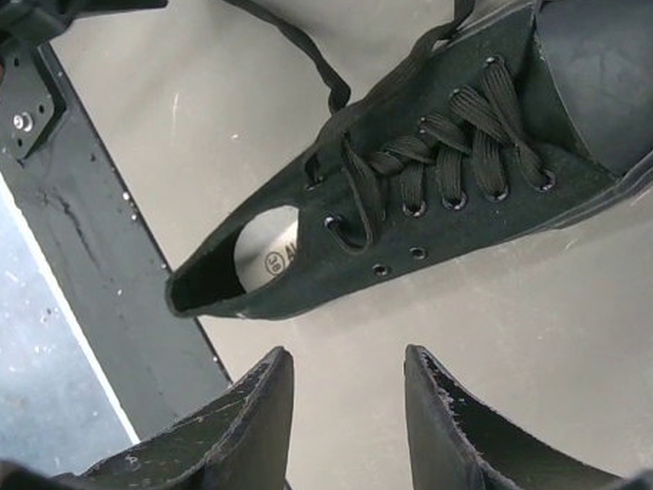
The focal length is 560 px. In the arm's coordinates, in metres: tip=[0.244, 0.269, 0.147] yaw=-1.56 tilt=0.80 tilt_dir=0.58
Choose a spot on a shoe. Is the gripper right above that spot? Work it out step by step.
Shoe: at (507, 133)
Where the gripper would land: (490, 271)
Offset right in the image ≈ 0.018 m
Offset up in the image ≈ 0.061 m
Image right, in the arm's axes = (cos(yaw), sin(yaw)) = (cos(-1.56), sin(-1.56)) = (0.011, -1.000)
Image up, in the arm's axes = (-sin(yaw), cos(yaw)) = (1.000, 0.011)
Move = offset right * image right + offset up * image up = 0.018 * (0.011, -1.000) + 0.061 * (1.000, 0.011) = (0.061, -0.017) m
Goal = tip + move = (0.244, 0.269) + (0.061, -0.017) = (0.305, 0.252) m
Distance to move = sqrt(0.061^2 + (-0.017)^2) = 0.063 m
Lined up (within 0.02 m)? 0.063 >= 0.02, so no
